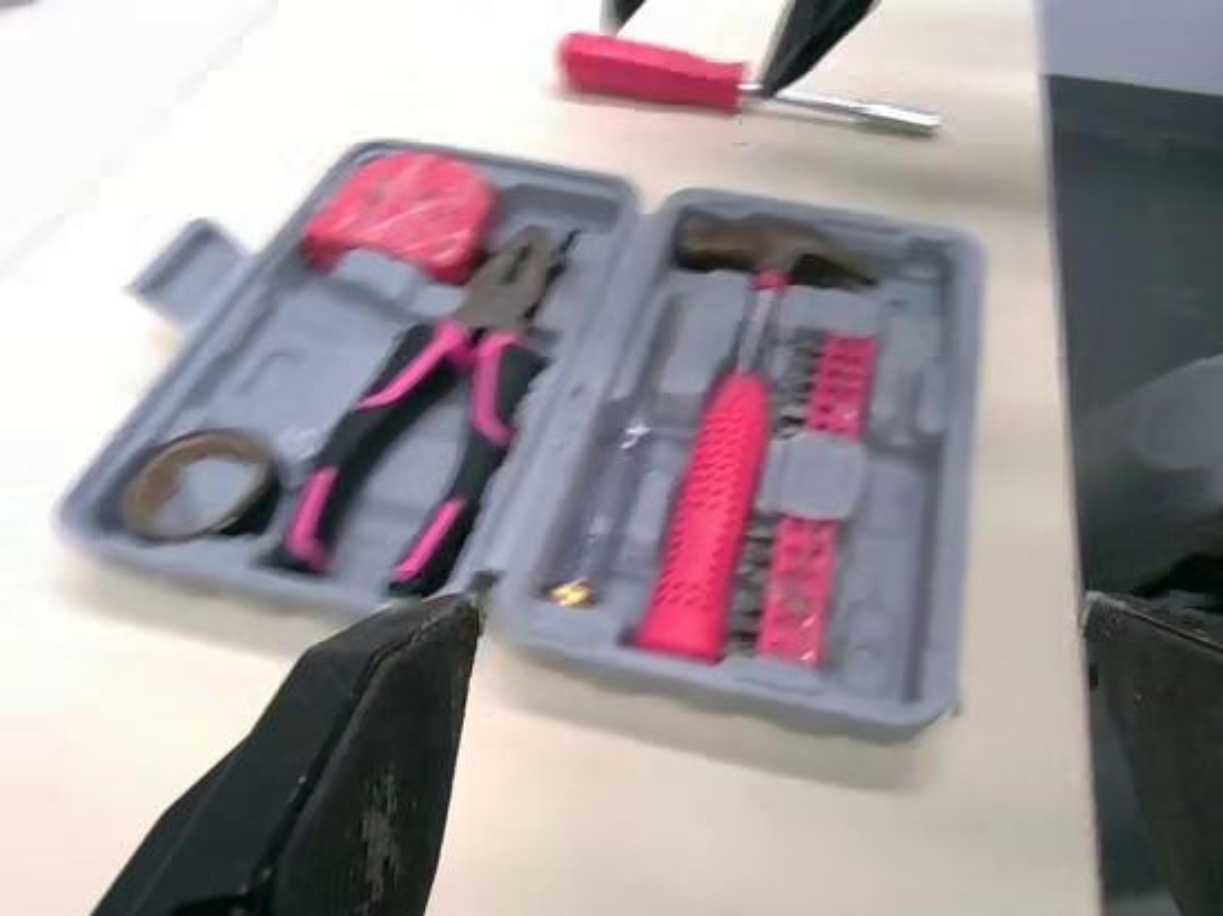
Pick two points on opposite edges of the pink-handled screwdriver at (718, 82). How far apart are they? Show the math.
Real span ≈ 17.1 cm
Edges: (560, 58), (936, 117)
Apparent span = √((936 - 560)² + (117 - 58)²) = 381 px
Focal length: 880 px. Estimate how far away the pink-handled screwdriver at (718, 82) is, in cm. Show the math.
Distance = focal length × real span / apparent span = 880 × 17.1 / 381 = 39.5 cm
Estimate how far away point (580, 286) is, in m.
0.29
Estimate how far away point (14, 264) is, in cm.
33.2
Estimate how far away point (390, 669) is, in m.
0.07
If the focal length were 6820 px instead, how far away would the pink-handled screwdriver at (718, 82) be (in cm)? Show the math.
Distance = focal length × real span / apparent span = 6820 × 17.1 / 381 = 306.1 cm
